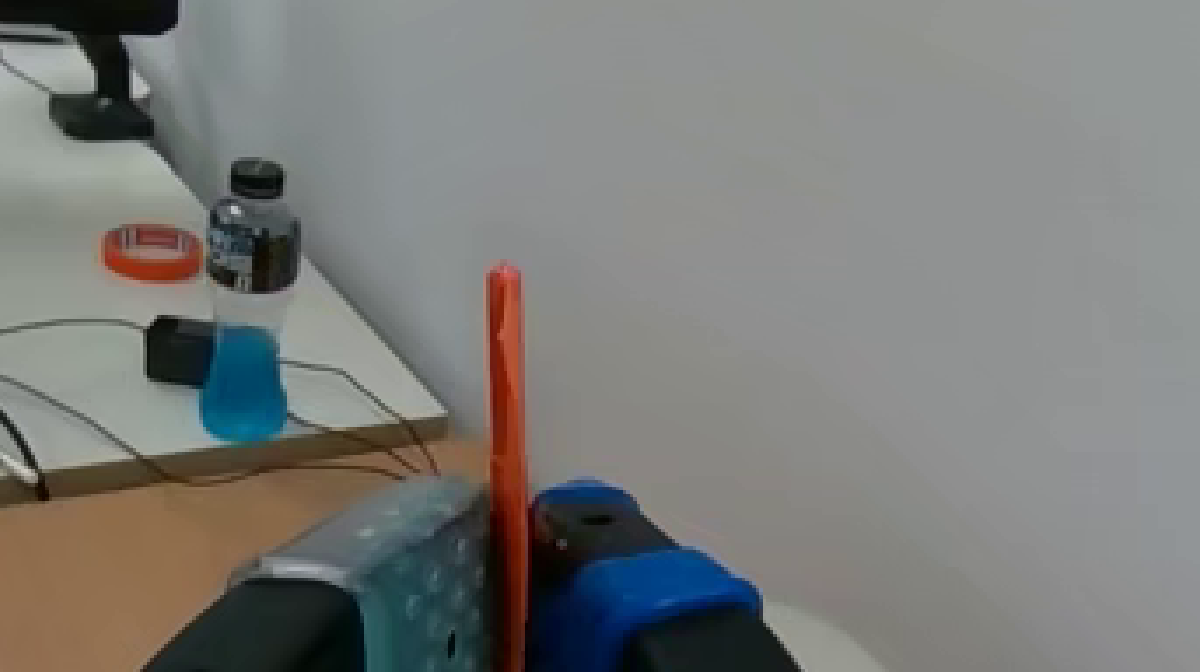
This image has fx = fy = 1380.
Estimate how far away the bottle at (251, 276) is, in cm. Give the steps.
Real size ≈ 21.8 cm
Edges: (245, 440), (256, 163)
Size in the image = √((256 − 245)² + (440 − 163)²) = 277 px
Distance = focal length × real size ÷ size in the image = 1380 × 21.8 ÷ 277 = 108.6 cm
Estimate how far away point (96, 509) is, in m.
0.989
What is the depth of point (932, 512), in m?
0.795
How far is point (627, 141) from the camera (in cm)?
95.3
